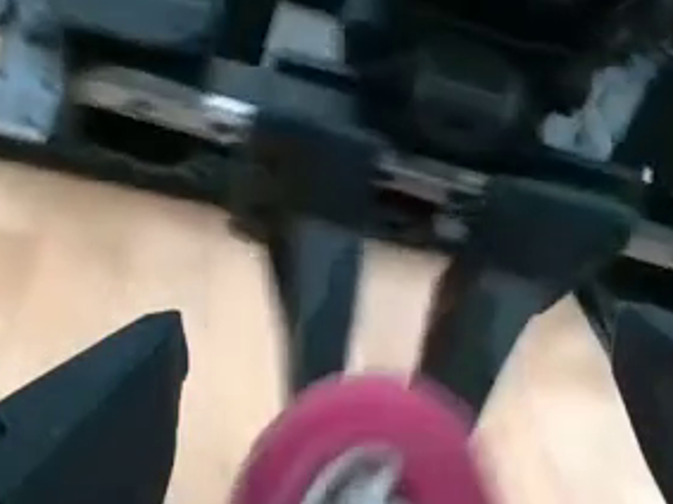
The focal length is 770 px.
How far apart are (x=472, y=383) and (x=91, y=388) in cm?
10.0

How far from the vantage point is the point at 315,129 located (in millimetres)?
164

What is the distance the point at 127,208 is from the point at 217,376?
0.137m

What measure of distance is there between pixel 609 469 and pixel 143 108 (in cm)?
35.3

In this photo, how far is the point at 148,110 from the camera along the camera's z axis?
18.7cm

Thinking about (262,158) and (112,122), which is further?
(112,122)

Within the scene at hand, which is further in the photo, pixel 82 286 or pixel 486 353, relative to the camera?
pixel 82 286

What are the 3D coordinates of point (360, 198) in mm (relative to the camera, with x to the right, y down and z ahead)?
(5, -12, 168)

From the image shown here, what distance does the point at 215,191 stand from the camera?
1.634 feet

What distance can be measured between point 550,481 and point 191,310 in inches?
8.27

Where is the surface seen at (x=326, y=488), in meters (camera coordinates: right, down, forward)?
(-0.002, 0.036, 0.122)

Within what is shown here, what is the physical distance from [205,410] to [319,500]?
25.8cm

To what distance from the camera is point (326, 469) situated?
122mm

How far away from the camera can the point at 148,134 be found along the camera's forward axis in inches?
7.78

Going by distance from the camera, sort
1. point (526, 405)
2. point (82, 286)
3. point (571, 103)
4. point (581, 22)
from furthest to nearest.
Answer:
point (526, 405) → point (82, 286) → point (571, 103) → point (581, 22)

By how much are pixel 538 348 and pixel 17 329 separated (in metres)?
0.312

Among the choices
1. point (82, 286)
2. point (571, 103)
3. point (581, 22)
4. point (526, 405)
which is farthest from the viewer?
point (526, 405)

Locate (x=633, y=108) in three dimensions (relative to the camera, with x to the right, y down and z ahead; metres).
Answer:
(0.200, -0.097, 0.514)

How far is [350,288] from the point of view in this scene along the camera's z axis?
16.6cm

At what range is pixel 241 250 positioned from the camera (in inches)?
18.65

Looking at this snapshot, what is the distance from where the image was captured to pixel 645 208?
0.186m

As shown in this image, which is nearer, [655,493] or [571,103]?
[571,103]

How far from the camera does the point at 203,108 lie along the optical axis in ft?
0.594
